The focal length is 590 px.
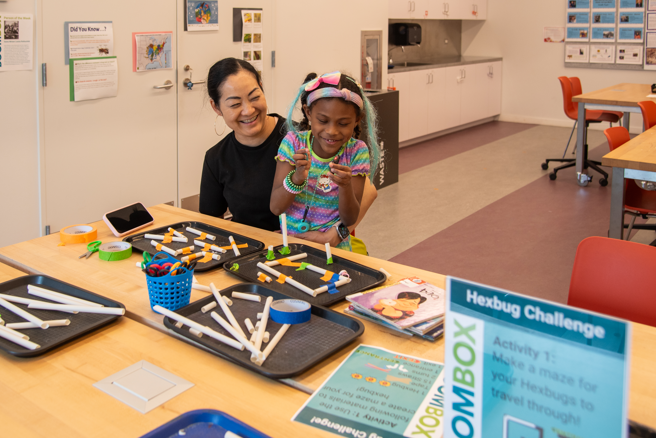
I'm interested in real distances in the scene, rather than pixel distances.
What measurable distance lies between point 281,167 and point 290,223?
23 centimetres

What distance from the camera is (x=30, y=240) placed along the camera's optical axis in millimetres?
2074

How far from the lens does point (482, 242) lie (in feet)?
13.5

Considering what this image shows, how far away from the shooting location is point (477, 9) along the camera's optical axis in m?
8.40

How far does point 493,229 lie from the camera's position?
4.35 m

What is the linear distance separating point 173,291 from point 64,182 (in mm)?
2596

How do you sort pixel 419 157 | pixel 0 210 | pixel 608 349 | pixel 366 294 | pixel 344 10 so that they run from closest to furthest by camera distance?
pixel 608 349, pixel 366 294, pixel 0 210, pixel 344 10, pixel 419 157

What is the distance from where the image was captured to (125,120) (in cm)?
387

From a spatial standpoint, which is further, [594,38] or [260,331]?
[594,38]

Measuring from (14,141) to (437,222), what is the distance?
2.90 metres

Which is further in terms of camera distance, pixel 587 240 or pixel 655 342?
pixel 587 240

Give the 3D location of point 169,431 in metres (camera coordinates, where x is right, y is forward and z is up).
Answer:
(-0.26, 0.97, -0.35)

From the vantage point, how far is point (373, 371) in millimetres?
1144

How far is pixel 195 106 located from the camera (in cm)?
430

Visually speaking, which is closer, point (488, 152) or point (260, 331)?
point (260, 331)

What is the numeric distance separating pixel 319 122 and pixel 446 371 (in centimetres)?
125

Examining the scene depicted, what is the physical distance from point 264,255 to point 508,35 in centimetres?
785

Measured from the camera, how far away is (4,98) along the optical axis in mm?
3230

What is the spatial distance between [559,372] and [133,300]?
1.09 meters

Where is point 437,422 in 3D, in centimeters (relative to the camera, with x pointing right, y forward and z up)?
(18, 98, -34)

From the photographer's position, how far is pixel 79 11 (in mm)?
3485

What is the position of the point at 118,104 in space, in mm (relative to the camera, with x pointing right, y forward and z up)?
(-1342, 3813, 735)

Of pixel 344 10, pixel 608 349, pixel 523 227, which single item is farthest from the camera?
pixel 344 10
